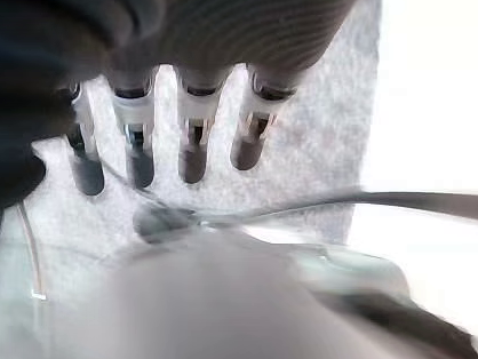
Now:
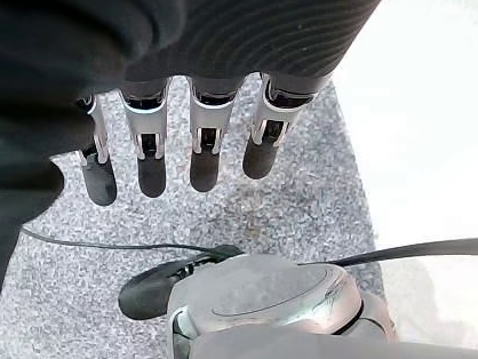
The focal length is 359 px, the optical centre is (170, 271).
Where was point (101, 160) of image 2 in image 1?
on the gripper
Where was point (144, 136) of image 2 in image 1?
on the gripper
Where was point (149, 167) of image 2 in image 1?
on the gripper
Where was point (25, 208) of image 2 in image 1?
on the gripper
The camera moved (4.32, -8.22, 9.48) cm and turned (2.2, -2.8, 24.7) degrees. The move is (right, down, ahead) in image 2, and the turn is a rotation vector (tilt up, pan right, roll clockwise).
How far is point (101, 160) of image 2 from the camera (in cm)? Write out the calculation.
Same point in image 1: it moves with the camera, so can't triangulate
Estimated depth ≈ 13.6 cm
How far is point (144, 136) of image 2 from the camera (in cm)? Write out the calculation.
Same point in image 1: it moves with the camera, so can't triangulate
Estimated depth ≈ 15.1 cm
